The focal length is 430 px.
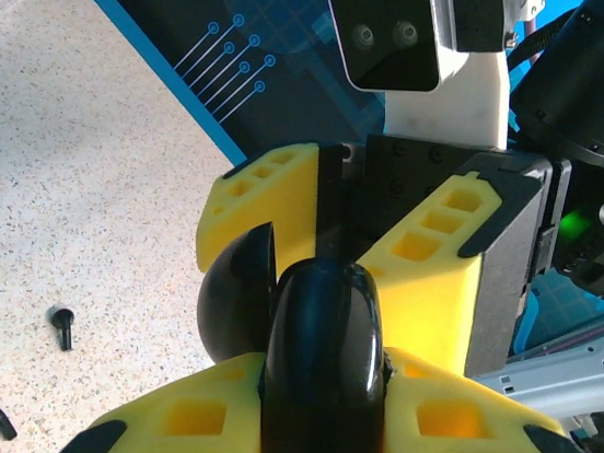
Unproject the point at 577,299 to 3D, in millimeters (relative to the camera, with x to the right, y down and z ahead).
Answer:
(460, 122, 693)

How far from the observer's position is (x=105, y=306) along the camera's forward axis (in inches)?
14.87

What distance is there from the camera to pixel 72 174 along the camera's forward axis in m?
0.42

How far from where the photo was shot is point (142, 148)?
523 millimetres

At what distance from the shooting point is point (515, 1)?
12.9 centimetres

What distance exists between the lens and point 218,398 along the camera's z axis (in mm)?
71

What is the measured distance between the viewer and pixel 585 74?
0.17 meters

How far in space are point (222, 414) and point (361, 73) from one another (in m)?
0.13

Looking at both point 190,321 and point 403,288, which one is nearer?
point 403,288

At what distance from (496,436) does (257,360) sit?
43mm

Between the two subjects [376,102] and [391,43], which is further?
[376,102]

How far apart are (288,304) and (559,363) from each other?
0.44 metres

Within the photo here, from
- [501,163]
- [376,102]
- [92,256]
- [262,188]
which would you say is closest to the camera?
[501,163]

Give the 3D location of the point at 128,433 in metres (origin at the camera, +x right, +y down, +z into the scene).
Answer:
(-0.025, 0.030, 0.062)

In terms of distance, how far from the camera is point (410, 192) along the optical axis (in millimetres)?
165

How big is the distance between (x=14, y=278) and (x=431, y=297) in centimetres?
34.3

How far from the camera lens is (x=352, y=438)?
0.06m

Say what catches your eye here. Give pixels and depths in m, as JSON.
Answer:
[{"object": "black charging case", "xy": [322, 362], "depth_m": 0.064}, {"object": "black earbuds", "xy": [0, 421], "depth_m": 0.272}]
